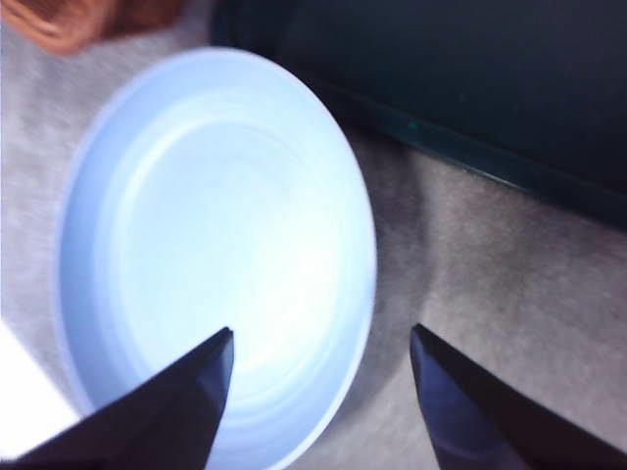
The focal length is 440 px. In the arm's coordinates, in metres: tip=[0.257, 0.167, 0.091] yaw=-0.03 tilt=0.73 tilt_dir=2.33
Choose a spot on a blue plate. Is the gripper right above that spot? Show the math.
Blue plate: pixel (119, 147)
Where the gripper would land: (406, 325)
Gap right in the image: about -0.149 m
Gap up in the image: about 0.087 m
Image right, in the arm's axes = (cos(yaw), sin(yaw)) = (cos(-0.03), sin(-0.03)) = (1.000, -0.030)
Image up, in the arm's axes = (-sin(yaw), cos(yaw)) = (0.030, 1.000)
Move = gap right * image right + gap up * image up = -0.149 * (1.000, -0.030) + 0.087 * (0.030, 1.000) = (-0.146, 0.091) m
Goal = tip + move = (0.257, 0.167) + (-0.146, 0.091) = (0.111, 0.258) m
Length of the move = sqrt((-0.146)^2 + 0.091^2) = 0.172 m
Lined up (within 0.02 m)? 0.172 >= 0.02, so no
